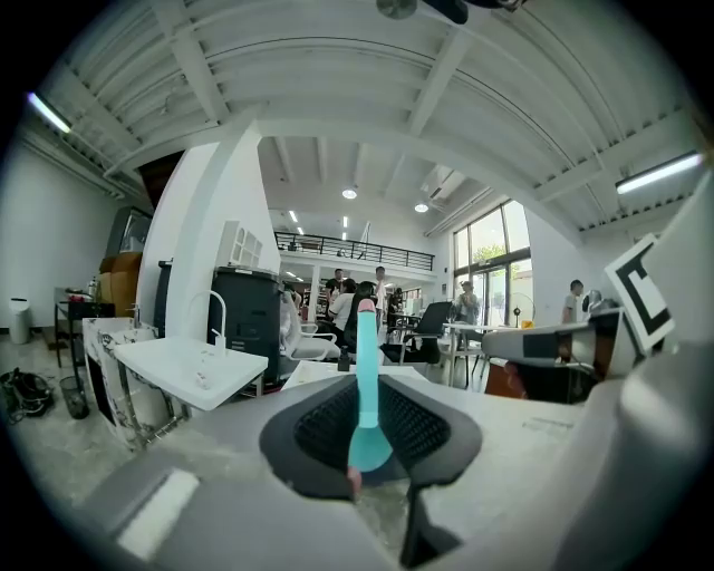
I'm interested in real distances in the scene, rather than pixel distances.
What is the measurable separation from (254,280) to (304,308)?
17.774 feet

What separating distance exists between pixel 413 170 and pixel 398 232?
8.384 feet

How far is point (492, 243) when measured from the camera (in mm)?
4135

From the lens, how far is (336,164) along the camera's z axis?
201.45 inches

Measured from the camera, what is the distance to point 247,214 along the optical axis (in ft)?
8.449

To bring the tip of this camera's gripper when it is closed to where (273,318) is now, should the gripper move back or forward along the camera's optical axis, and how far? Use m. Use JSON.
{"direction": "forward", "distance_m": 1.183}

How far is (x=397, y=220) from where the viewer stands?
6.592m

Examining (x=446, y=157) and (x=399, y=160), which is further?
(x=399, y=160)

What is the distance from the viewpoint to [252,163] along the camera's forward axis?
2369 mm

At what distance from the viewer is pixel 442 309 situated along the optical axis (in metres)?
1.528

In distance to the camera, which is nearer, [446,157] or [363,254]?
[446,157]

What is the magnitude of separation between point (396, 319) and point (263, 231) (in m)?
4.342

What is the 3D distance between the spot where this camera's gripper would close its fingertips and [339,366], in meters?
0.830

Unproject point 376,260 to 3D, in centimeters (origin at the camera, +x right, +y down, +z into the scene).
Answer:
(63.9, -114.1, 658.4)

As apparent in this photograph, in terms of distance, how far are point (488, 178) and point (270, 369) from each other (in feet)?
9.217

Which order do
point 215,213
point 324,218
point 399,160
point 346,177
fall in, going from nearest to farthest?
point 215,213
point 399,160
point 346,177
point 324,218

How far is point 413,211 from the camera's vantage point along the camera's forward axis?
6.539 metres

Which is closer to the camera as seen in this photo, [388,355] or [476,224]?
[388,355]

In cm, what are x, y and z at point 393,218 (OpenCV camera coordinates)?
(135.4, -294.0, 656.7)

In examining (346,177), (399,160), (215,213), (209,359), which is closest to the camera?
(209,359)

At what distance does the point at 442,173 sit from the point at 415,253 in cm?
329.2

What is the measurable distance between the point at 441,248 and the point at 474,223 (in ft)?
5.266

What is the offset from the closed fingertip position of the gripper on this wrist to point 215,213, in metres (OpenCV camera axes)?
(-1.048, -0.599, 0.821)

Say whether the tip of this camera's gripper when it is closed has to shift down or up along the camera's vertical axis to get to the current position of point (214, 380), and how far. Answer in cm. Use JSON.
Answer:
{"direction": "down", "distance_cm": 28.9}

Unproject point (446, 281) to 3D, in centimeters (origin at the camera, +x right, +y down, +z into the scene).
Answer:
(318.0, -27.9, 580.2)

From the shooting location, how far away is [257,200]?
286.9cm

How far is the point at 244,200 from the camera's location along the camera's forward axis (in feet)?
7.895
